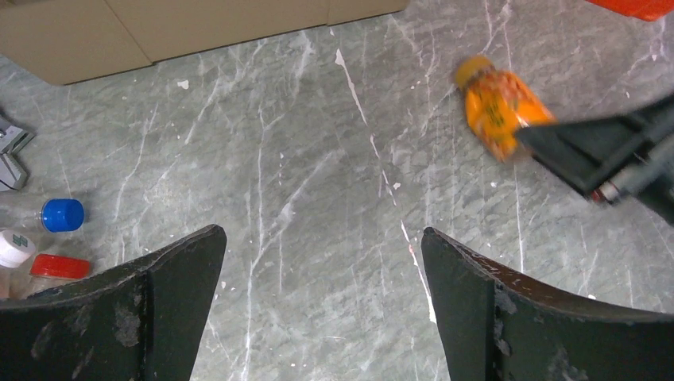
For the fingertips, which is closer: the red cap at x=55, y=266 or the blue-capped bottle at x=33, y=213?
red cap
